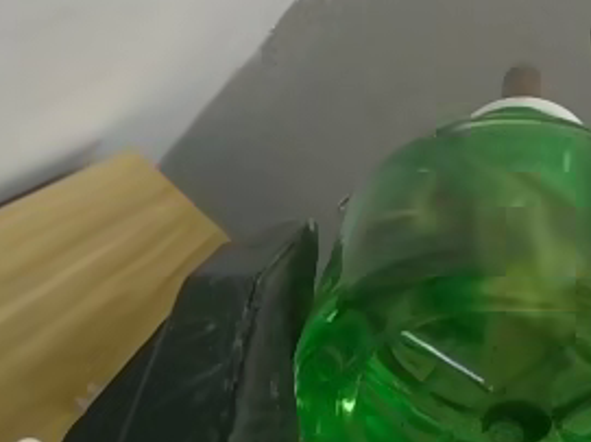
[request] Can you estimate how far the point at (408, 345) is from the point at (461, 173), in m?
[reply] 0.020 m
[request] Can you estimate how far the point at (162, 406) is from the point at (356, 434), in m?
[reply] 0.031 m
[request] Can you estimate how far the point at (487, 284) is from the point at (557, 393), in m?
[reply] 0.015 m
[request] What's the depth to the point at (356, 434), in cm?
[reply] 9.3 cm
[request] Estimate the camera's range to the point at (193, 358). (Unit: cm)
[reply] 7.3 cm
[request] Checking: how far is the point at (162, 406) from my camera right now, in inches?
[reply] 2.7 in
